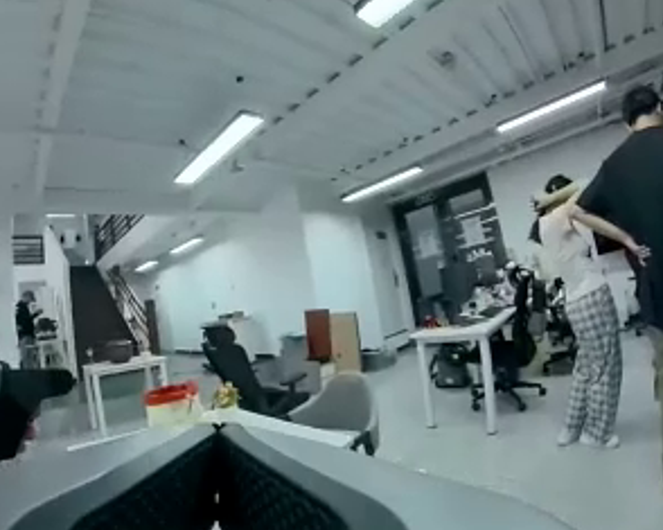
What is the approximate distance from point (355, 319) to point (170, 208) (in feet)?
9.96

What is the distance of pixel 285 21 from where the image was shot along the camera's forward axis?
192.5 centimetres

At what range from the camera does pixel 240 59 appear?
7.096 feet

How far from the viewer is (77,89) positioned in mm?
1813

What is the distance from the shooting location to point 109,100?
2.07 m

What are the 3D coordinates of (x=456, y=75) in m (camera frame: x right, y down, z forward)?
(1.269, -1.751, 3.095)

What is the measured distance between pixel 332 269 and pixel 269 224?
46.44 inches

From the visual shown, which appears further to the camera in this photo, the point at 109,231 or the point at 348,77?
the point at 109,231

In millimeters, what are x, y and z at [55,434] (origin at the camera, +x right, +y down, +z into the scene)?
(-2857, 1941, 2676)

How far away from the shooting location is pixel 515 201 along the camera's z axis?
5.32 meters

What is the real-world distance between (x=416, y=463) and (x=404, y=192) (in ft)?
15.21

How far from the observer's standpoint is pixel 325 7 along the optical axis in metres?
1.91

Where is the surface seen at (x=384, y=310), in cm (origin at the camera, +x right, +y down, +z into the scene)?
(89.9, 75.1, 591.8)

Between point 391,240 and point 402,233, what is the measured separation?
0.24m

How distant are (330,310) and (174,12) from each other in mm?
4057

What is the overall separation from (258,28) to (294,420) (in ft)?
7.67

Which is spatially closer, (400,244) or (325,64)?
(325,64)

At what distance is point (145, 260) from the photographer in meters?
5.19

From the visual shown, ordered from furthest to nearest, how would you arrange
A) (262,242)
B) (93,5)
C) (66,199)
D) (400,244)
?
1. (400,244)
2. (262,242)
3. (66,199)
4. (93,5)

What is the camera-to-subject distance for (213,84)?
7.727 ft

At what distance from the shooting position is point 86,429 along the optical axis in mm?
2899

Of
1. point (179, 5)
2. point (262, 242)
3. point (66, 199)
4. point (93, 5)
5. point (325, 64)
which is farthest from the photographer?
point (262, 242)

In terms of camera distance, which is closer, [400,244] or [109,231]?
[109,231]
